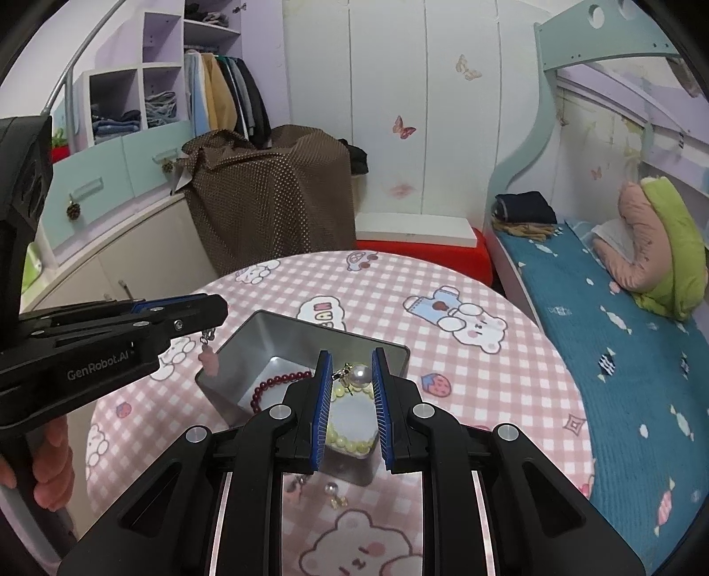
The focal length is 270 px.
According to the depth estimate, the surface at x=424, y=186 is 1419 mm from the camera.
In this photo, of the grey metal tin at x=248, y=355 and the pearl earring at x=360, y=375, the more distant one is the grey metal tin.
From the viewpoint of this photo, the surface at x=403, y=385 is 95 mm away.
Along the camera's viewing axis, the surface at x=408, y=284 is 386 mm out.
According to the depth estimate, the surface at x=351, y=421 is 220 mm from the camera.
